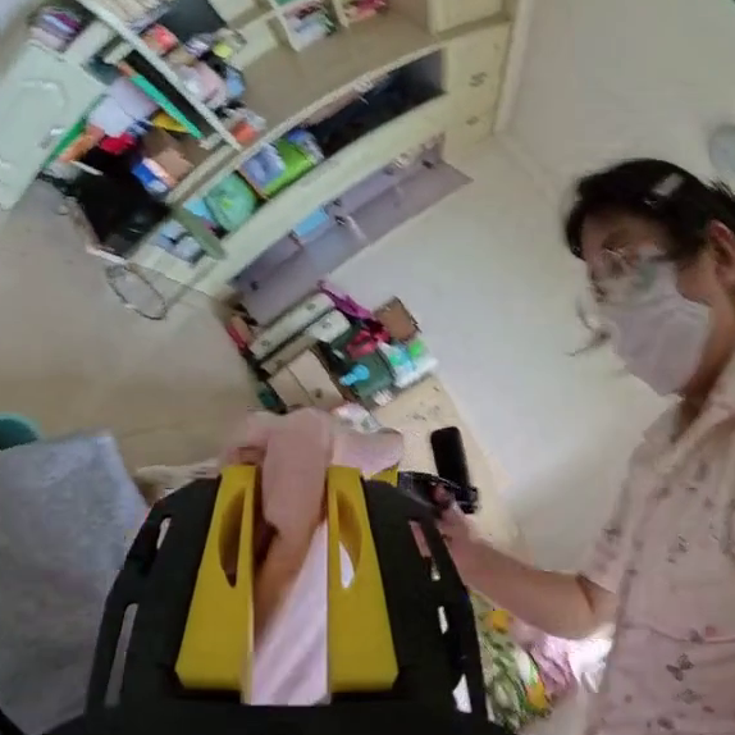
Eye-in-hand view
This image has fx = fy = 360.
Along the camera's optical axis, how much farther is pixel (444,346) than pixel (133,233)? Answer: The range offset of pixel (444,346) beyond pixel (133,233) is 1.11 meters.
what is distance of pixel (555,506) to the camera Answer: From where the picture was taken, pixel (555,506) is about 2.27 meters away.
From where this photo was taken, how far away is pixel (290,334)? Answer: From the lens, pixel (290,334) is about 2.17 meters away.
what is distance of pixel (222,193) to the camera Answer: From the lens, pixel (222,193) is about 1.63 meters away.
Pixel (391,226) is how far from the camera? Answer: The range from the camera to pixel (391,226) is 2.51 meters.
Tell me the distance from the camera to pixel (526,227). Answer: The distance between the lens and pixel (526,227) is 2.45 meters.
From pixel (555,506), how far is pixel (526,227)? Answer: Pixel (555,506) and pixel (526,227) are 1.94 meters apart.
